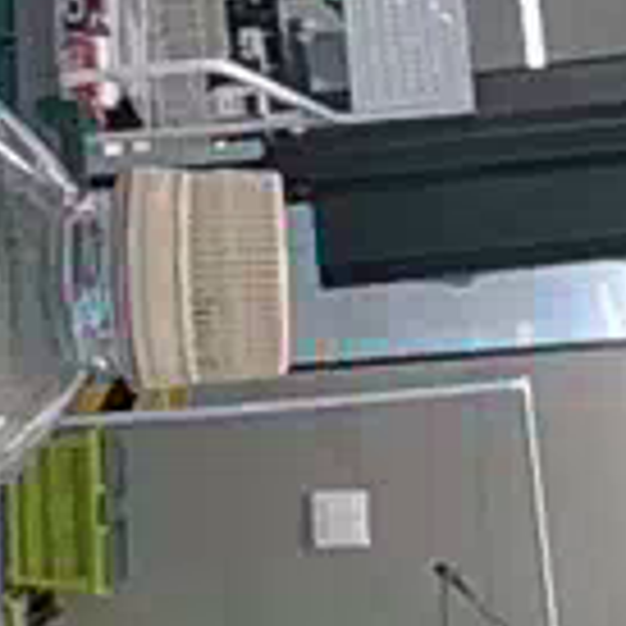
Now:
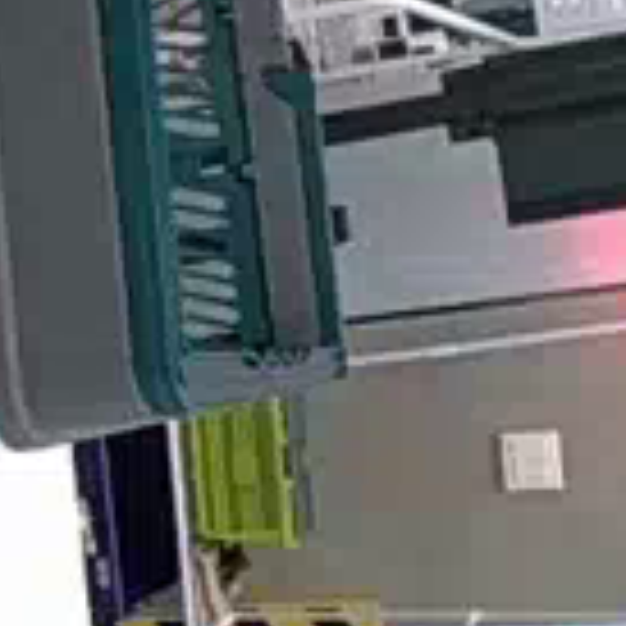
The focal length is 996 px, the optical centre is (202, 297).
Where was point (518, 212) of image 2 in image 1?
[330, 276]
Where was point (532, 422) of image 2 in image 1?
[342, 482]
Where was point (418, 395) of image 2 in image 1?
[236, 450]
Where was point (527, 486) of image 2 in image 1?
[335, 543]
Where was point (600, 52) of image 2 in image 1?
[406, 132]
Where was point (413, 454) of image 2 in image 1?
[228, 508]
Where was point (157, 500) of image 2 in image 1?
out of view
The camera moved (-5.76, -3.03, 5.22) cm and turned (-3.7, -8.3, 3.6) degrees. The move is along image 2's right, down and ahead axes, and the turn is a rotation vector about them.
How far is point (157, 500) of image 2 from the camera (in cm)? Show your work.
Same point in image 1: out of view, so can't triangulate
Depth ≈ 212.4 cm
